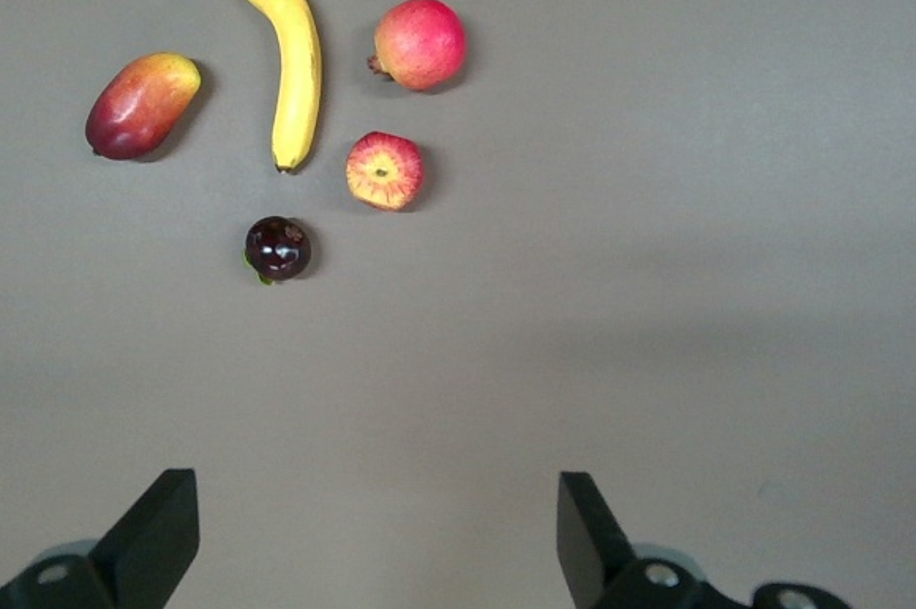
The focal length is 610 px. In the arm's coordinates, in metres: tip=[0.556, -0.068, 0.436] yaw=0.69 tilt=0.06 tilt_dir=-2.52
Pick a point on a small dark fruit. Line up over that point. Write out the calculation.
Small dark fruit: pixel (278, 250)
Where the gripper would land: (431, 296)
Offset right in the image ≈ -0.136 m
Offset up in the image ≈ 0.052 m
Image right, in the arm's axes = (cos(yaw), sin(yaw)) = (cos(0.69), sin(0.69)) = (0.771, 0.637)
Image up, in the arm's axes = (-sin(yaw), cos(yaw)) = (-0.637, 0.771)
Move = offset right · image right + offset up · image up = -0.136 · (0.771, 0.637) + 0.052 · (-0.637, 0.771) = (-0.138, -0.047) m
New position = tip + move = (0.556, -0.068) + (-0.138, -0.047) = (0.418, -0.115) m
Length of the move = √((-0.138)² + (-0.047)²) = 0.146 m
Already lined up (within 0.02 m)? 0.146 ≥ 0.02, so no
